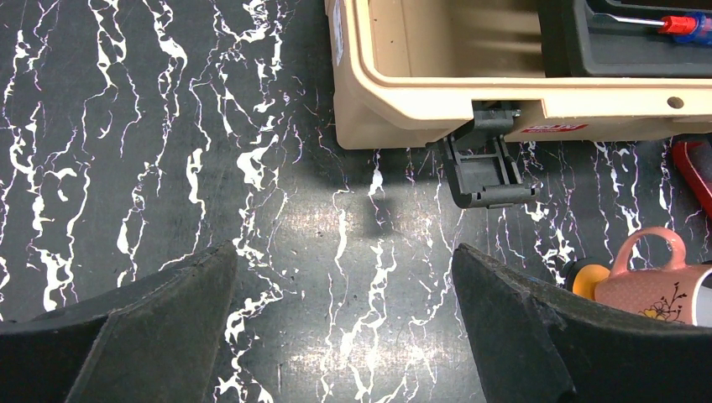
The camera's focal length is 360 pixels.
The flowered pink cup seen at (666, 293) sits 32 cm from the gripper's fingertips.
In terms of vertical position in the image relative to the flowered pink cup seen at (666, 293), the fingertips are further up.
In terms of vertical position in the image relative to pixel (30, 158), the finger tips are further down.
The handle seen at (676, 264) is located 34 cm from the end effector's fingertips.
